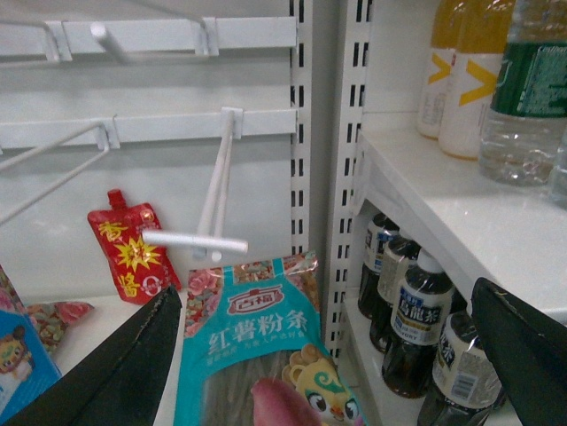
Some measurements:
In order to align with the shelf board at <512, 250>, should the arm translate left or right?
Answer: Right.
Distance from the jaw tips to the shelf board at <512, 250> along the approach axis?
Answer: 0.122 m.
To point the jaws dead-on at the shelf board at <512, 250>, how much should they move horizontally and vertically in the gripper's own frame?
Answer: Right by 0.143 m, then down by 0.070 m.
